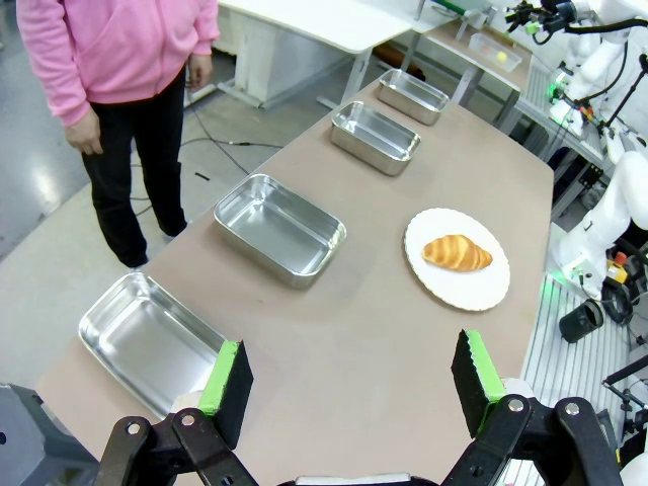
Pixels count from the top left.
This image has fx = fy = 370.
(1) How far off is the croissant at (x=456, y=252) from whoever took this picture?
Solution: 611 millimeters
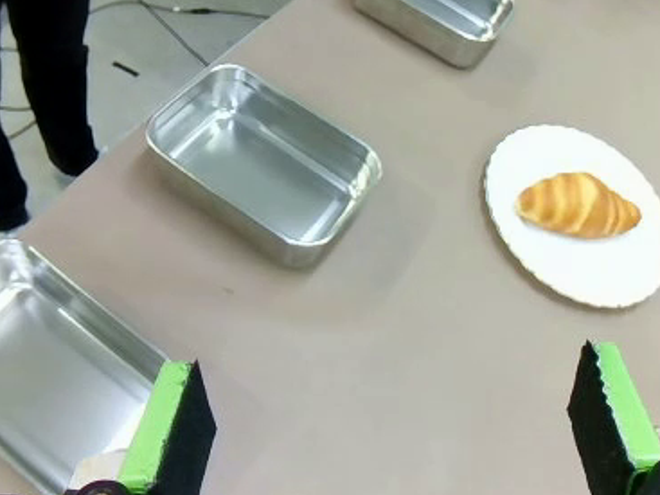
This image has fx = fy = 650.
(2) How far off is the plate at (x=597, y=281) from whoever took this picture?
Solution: 602 millimeters
